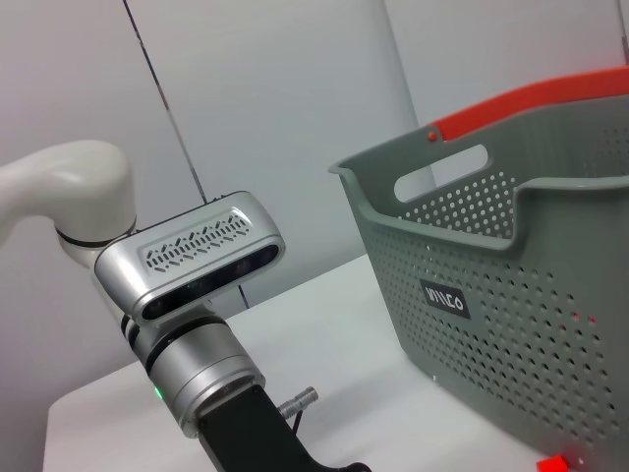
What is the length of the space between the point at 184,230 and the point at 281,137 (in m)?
0.524

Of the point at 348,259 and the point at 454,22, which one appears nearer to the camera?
the point at 454,22

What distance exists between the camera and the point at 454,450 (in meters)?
0.426

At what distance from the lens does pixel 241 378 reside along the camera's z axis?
0.372m

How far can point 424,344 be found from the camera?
488mm

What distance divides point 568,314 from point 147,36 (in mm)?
669

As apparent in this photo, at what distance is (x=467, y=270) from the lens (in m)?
0.369

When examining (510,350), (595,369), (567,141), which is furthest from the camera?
(567,141)

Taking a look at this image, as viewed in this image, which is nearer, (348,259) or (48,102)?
(48,102)

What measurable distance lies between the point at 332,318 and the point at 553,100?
34.2 cm

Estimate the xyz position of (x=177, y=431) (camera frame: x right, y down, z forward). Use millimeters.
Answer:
(-140, 190, 589)

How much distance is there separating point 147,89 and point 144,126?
48mm

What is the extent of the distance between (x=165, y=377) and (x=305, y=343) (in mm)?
309

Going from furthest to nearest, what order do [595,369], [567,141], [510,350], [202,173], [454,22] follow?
[202,173] > [454,22] > [567,141] > [510,350] > [595,369]

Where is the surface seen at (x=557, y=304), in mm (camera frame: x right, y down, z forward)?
(122, 34, 308)

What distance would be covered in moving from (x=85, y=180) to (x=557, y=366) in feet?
1.118

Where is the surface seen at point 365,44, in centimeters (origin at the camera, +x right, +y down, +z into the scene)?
(6.6, -28.2, 87.2)

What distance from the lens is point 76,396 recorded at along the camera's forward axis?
0.762 metres

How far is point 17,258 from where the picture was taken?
765 mm

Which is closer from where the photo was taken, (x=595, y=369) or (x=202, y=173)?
(x=595, y=369)

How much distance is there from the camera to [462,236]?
1.159ft

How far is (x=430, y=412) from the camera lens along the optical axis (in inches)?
18.74

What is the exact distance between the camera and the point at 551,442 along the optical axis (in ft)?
1.216
